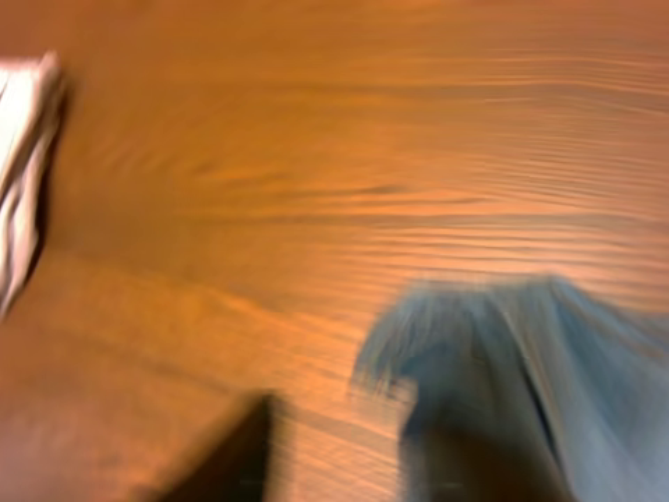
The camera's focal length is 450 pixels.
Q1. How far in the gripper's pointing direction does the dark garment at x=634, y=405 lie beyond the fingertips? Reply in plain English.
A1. Along where the gripper points, the separation between its tips and the dark garment is 14.9 cm.

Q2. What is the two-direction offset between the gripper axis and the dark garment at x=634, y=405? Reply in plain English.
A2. The in-plane displacement from the gripper axis to the dark garment at x=634, y=405 amounts to 18.3 cm right and 13.8 cm down.

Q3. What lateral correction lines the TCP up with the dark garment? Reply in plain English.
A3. In the left-right direction, the dark garment is displaced from the claw by 18.3 cm right.

